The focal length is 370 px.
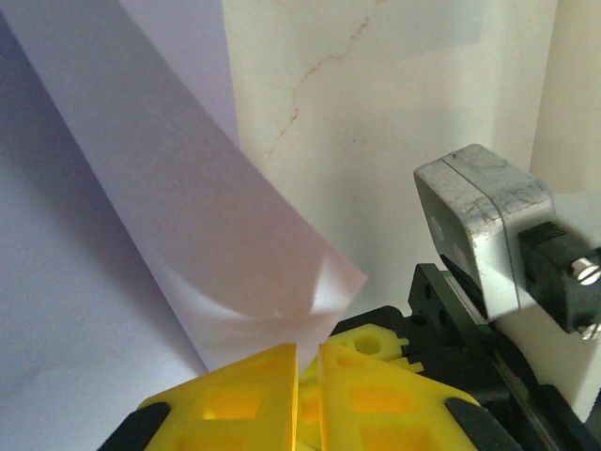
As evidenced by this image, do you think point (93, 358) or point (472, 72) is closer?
point (93, 358)

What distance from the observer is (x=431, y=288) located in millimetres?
157

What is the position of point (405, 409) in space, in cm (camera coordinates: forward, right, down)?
(6.9, 2.0, 3.4)

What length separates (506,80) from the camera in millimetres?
377

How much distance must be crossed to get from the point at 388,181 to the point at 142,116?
0.144 metres

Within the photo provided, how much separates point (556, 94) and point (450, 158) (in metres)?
0.610

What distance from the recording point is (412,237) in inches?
9.67

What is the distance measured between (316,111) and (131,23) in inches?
3.02

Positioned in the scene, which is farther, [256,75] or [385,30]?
[385,30]

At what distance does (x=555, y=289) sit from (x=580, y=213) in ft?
0.063

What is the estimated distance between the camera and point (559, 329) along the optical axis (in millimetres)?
108

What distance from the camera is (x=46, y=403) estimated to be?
3.45 inches

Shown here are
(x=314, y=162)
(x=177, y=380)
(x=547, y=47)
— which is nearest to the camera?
(x=177, y=380)

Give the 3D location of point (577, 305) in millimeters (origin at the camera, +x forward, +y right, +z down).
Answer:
(85, 65, 19)

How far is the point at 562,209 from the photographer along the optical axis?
0.089 meters

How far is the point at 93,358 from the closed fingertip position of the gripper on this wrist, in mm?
55

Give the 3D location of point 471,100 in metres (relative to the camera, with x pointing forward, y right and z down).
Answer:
(0.299, 0.139, -0.102)

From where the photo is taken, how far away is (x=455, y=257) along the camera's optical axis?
0.115m

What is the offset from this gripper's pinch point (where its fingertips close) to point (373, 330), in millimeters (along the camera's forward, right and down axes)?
(50, 27, 6)

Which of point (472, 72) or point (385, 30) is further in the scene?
point (472, 72)

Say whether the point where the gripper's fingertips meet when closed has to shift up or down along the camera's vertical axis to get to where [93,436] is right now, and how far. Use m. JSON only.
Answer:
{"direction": "down", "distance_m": 0.022}

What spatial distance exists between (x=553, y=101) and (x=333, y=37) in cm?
59.1

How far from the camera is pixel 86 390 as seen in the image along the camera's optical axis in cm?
9.5

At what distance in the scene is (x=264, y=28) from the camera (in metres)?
0.121

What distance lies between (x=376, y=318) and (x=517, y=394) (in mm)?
53

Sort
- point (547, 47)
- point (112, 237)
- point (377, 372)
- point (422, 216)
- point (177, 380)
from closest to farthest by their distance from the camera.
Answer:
1. point (377, 372)
2. point (112, 237)
3. point (177, 380)
4. point (422, 216)
5. point (547, 47)

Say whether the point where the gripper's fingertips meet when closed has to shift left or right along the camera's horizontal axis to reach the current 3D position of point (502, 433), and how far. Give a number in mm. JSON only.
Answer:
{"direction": "right", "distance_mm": 28}
